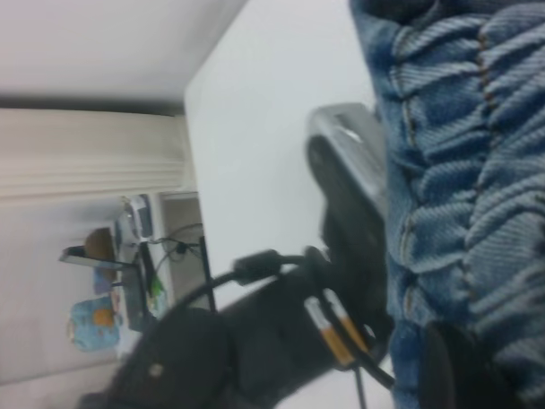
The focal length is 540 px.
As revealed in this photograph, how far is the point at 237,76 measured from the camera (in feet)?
2.418

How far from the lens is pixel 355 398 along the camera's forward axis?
1.852 feet

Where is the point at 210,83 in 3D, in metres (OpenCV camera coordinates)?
(-0.095, -0.183, 0.832)

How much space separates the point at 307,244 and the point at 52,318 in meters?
2.454

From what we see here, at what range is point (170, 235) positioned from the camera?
1815mm

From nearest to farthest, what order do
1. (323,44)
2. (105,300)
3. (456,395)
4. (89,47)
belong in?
(456,395), (323,44), (89,47), (105,300)

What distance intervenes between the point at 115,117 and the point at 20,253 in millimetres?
1901

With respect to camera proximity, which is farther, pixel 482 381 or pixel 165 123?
pixel 165 123

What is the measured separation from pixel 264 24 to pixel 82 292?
2.419 metres

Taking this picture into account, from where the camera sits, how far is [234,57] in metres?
0.739

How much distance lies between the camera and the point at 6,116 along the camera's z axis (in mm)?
891

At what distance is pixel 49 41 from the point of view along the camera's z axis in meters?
0.756

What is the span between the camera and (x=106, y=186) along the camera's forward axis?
1.025 metres

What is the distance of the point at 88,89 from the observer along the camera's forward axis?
933 millimetres

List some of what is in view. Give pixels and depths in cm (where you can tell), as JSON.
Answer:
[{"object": "cluttered shelf", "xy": [104, 290], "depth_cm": 266.0}, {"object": "gathered waistband", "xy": [471, 172]}]

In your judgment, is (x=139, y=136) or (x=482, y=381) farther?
(x=139, y=136)

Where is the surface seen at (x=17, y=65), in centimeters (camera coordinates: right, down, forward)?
(-37.3, -20.3, 80.7)

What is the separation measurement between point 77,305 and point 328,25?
243.8 centimetres
